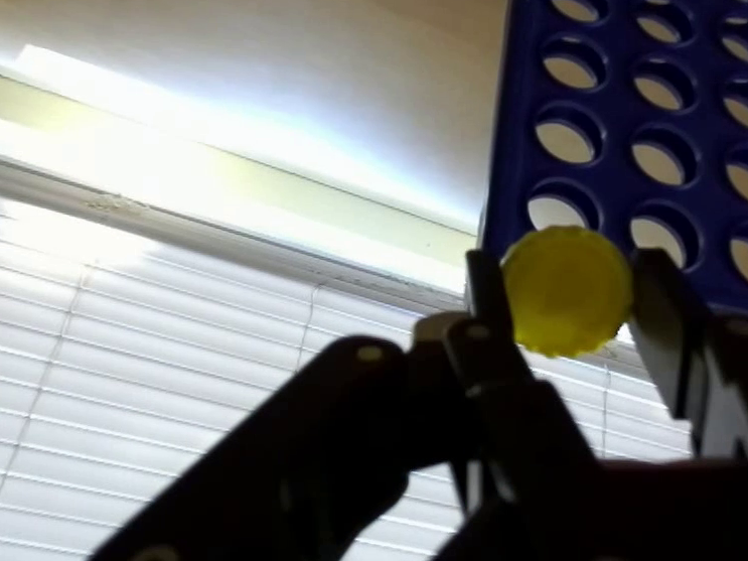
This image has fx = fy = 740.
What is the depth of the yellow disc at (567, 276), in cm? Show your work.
Actual span: about 2.8 cm
Edge pixels: (558, 225), (581, 355)
Span in pixels = sqrt((581 - 558)^2 + (355 - 225)^2) = 132 px
Distance from the camera = focal length * actual span / span in pixels = 740 * 2.8 / 132 = 15.7 cm
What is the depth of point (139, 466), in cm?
57.3
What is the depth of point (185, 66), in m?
0.59
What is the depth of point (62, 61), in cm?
61.0
